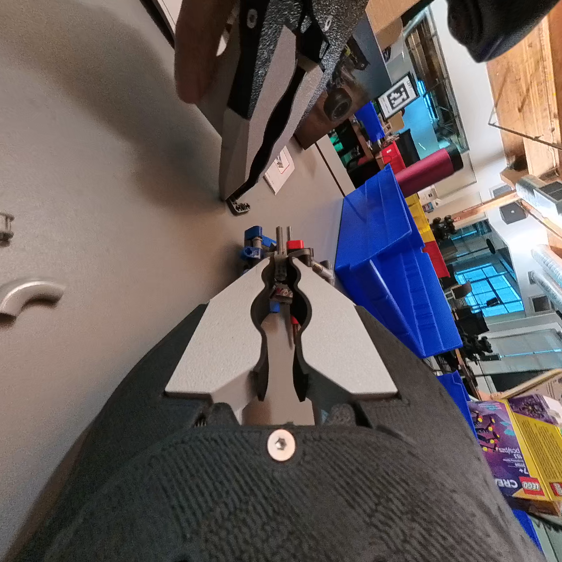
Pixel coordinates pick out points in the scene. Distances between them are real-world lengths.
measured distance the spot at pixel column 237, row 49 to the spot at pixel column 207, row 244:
4.2 inches.
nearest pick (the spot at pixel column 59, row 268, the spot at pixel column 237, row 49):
The spot at pixel column 59, row 268.
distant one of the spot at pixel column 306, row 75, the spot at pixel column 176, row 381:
The spot at pixel column 306, row 75.
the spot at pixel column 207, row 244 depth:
6.1 inches.
